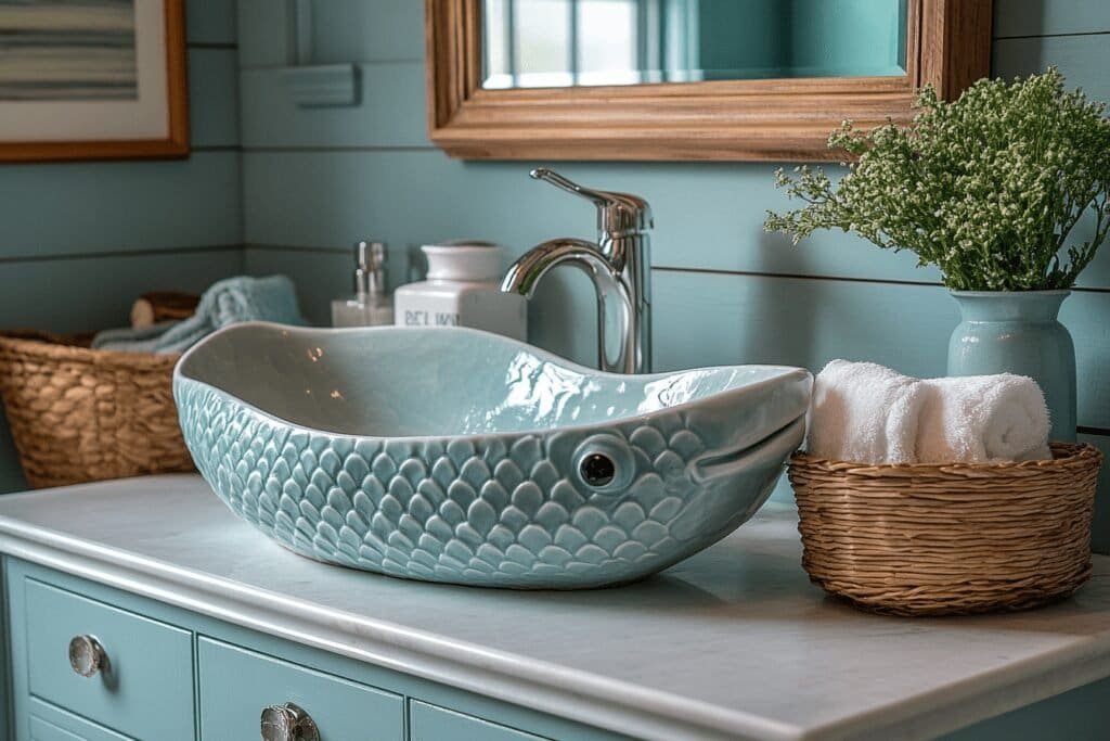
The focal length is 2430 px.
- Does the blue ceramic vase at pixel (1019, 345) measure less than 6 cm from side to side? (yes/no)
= no
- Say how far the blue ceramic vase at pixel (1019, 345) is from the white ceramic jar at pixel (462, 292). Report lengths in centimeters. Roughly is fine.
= 59
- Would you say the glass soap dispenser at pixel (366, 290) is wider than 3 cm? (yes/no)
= yes
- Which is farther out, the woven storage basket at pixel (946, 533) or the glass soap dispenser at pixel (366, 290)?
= glass soap dispenser
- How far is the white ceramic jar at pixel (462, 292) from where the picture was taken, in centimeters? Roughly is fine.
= 222
